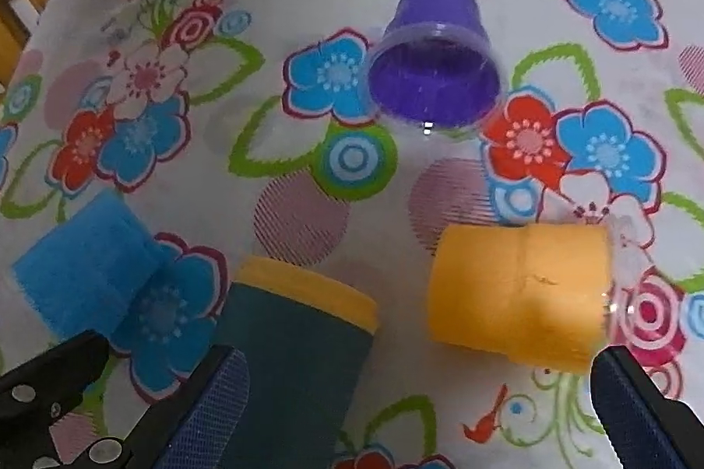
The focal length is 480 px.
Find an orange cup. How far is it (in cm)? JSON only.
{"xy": [519, 296], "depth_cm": 18.0}
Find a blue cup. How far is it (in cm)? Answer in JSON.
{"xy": [82, 269], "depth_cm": 19.0}
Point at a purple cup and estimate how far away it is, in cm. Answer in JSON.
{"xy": [433, 67], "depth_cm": 29.2}
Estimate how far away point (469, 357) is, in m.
0.227
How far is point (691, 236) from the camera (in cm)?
25.2
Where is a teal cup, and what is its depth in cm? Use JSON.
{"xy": [286, 390], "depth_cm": 17.2}
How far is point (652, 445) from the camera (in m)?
0.079
